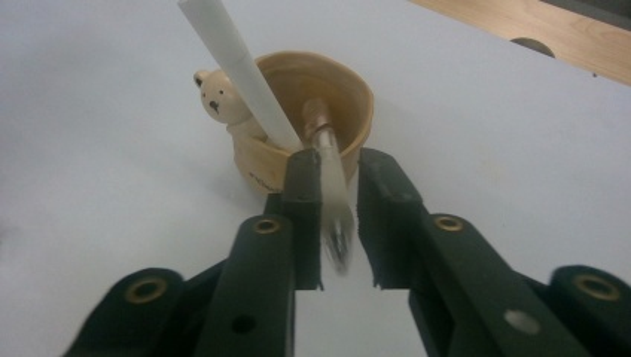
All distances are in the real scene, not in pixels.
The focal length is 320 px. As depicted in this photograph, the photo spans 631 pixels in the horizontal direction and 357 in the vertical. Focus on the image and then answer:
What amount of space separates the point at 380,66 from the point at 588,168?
7.01 inches

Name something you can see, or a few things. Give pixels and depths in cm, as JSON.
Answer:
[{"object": "pen", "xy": [335, 195], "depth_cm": 10.6}]

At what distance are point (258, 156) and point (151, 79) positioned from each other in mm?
167

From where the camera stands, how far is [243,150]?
0.175 m

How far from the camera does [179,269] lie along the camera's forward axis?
20.8 cm

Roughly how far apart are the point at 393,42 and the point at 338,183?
22.9 centimetres

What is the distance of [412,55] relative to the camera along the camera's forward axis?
0.933 feet

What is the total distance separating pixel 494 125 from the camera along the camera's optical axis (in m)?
0.256

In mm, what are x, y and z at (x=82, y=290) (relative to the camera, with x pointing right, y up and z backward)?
(-146, -71, -202)

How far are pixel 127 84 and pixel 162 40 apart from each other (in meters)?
0.054

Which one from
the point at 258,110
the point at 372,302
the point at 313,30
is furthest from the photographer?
the point at 313,30

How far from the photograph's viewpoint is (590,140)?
250 mm

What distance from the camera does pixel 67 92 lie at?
0.878 feet

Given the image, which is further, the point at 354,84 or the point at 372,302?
the point at 372,302

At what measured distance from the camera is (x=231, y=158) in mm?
242

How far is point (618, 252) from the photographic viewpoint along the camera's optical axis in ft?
0.704

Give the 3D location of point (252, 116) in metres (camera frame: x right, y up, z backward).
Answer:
(-0.030, 0.029, -0.154)

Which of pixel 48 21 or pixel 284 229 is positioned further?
pixel 48 21
